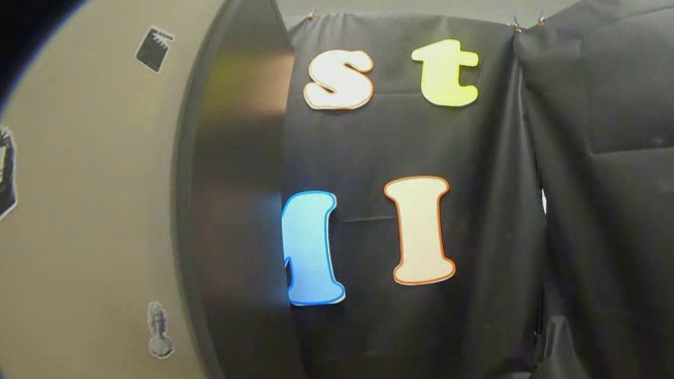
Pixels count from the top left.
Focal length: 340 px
(1) What's the camera's distance to the point at (x=562, y=310)? Roughly is fine.
Solution: about 0.60 meters
(2) Work out how far the point at (x=328, y=228) is from the camera's viewpoint. Roughly is fine.
Solution: about 0.83 meters
(3) Between the point at (x=318, y=132) and the point at (x=621, y=51), which is further from where the shot was taken?
Solution: the point at (x=318, y=132)
(4) From this vantage point, how far off is the point at (x=339, y=40)? Roughly is fine.
Solution: about 0.95 meters
(5) Depth of the point at (x=536, y=177) from the viewer? Roughly is fine.
Solution: about 0.74 meters
(6) Give me the depth of the point at (x=319, y=202). Roughly is fine.
Solution: about 0.81 meters
(7) Say how far the point at (x=562, y=310) is from the point at (x=328, y=228). Roughly is fine.
Solution: about 0.63 meters
